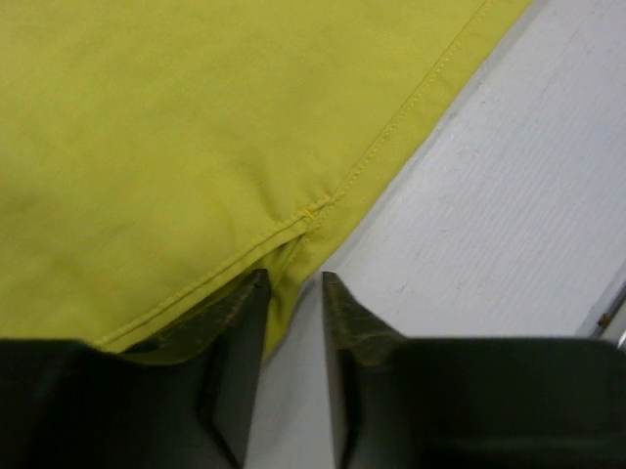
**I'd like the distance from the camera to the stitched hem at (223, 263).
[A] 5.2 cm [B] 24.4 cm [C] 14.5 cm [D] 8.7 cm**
C

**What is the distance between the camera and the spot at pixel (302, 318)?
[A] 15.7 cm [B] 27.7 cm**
A

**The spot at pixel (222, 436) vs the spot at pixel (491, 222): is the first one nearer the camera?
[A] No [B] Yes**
B

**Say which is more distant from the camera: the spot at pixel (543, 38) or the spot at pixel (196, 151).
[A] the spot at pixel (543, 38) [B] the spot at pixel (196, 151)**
A

